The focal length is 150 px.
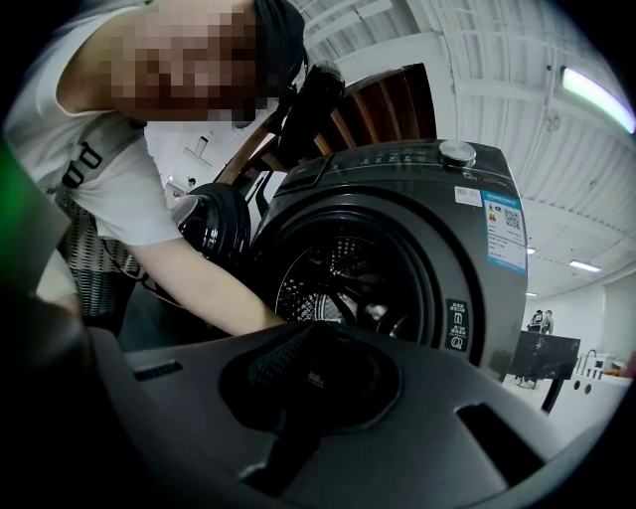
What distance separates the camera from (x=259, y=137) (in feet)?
5.168

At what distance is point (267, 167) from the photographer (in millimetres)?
1589

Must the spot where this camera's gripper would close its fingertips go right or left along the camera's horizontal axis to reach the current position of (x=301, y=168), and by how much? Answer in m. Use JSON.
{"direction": "left", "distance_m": 0.044}

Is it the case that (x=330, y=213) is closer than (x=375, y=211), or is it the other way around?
(x=375, y=211)

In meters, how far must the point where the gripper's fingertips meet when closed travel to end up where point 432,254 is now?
0.167

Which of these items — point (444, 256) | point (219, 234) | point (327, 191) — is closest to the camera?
point (444, 256)

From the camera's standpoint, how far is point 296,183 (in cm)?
39.6

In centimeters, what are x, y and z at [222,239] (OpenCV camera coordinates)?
(-26.4, -3.1, 37.2)

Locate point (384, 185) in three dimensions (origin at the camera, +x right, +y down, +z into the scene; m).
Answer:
(0.111, -0.110, 0.230)

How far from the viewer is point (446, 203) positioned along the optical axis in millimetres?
163

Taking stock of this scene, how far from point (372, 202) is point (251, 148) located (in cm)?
196.7

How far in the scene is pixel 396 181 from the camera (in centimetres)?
22.0

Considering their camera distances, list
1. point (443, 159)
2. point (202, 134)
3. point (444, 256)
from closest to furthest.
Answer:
point (444, 256)
point (443, 159)
point (202, 134)

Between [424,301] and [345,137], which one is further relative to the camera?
[345,137]

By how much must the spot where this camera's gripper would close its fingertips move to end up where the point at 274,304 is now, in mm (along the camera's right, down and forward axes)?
(-117, 103, 301)

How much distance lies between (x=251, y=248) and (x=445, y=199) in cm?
43.2

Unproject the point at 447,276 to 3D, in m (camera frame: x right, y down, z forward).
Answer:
(0.152, 0.031, 0.143)

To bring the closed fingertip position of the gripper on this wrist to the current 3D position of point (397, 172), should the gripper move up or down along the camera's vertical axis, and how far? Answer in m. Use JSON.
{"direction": "up", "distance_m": 0.187}

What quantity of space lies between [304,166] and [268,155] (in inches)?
55.61

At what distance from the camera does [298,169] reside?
1.436 ft

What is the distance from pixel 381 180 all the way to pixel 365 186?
30mm

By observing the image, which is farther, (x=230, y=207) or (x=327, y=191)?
(x=230, y=207)

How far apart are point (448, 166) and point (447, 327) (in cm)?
23.6

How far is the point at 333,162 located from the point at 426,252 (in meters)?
0.296

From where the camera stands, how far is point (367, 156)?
11.05 inches

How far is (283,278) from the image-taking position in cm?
41.4

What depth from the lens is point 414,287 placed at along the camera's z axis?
0.168 m
